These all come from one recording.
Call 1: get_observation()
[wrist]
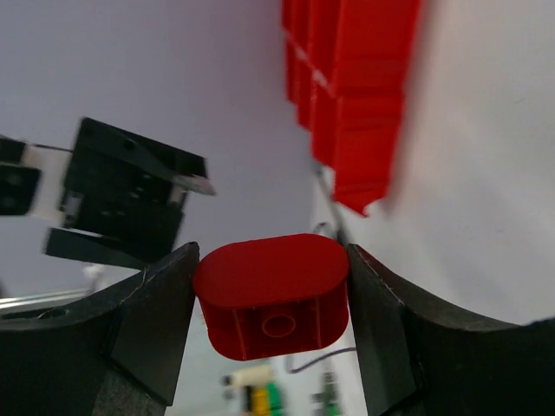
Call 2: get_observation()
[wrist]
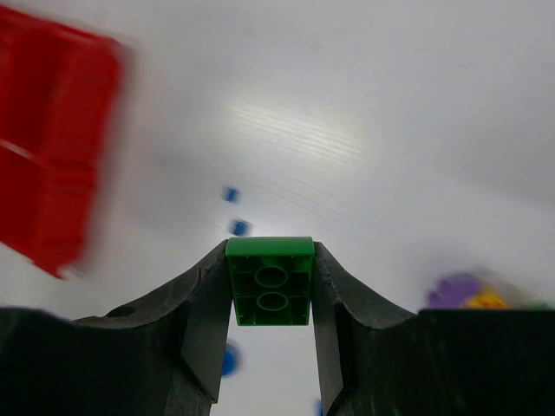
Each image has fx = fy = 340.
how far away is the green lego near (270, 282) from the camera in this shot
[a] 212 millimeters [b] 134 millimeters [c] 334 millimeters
b
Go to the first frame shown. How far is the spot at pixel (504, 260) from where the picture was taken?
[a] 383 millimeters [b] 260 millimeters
b
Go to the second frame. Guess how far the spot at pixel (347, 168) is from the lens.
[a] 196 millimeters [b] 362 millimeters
b
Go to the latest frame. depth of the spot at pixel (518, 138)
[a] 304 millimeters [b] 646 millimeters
a
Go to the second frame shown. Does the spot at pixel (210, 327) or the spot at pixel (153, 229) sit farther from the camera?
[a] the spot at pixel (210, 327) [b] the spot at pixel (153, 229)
b
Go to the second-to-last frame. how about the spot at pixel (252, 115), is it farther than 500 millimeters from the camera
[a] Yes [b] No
a
